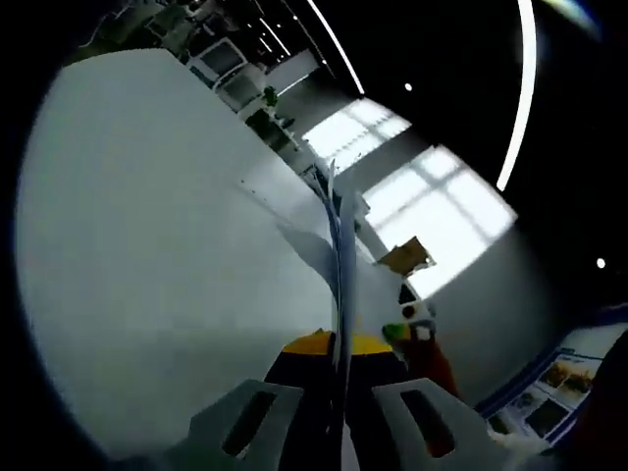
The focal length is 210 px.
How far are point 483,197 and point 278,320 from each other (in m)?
3.06

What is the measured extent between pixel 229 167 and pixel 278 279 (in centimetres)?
25.9

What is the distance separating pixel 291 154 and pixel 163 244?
345.4cm

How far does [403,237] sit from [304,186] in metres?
1.90

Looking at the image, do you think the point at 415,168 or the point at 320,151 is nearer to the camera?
the point at 415,168

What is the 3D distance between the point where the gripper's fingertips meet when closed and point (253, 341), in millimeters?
107

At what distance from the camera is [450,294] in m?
2.10

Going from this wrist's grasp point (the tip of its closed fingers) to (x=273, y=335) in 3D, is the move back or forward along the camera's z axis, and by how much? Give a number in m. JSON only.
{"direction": "forward", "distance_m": 0.084}

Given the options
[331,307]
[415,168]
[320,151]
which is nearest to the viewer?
[331,307]

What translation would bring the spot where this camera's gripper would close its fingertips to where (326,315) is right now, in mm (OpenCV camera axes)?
(-9, 96, 238)

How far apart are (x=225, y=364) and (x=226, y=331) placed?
0.03 metres

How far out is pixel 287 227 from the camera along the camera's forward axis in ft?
1.59

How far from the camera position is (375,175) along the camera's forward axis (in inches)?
123.01

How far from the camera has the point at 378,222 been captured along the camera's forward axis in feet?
9.33

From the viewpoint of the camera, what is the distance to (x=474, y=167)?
247.3 cm

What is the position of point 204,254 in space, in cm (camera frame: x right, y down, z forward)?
(-13.8, 2.0, 19.2)

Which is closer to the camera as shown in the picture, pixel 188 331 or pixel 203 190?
pixel 188 331

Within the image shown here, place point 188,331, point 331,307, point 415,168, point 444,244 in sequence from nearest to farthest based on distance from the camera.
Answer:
point 188,331 < point 331,307 < point 444,244 < point 415,168

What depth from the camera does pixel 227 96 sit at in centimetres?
161.9

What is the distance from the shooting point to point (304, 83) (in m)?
5.37

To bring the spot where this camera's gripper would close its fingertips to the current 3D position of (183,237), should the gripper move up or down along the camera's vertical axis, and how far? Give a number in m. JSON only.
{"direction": "up", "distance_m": 0.048}

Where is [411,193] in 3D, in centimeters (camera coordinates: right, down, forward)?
(113.4, -60.7, 278.7)

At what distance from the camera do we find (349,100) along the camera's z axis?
4.23 m

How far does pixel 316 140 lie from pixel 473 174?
10.209ft

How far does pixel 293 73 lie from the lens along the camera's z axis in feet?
13.65

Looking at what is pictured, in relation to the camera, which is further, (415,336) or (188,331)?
(415,336)

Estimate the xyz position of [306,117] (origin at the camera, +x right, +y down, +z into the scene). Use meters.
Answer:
(-0.664, -3.010, 4.606)
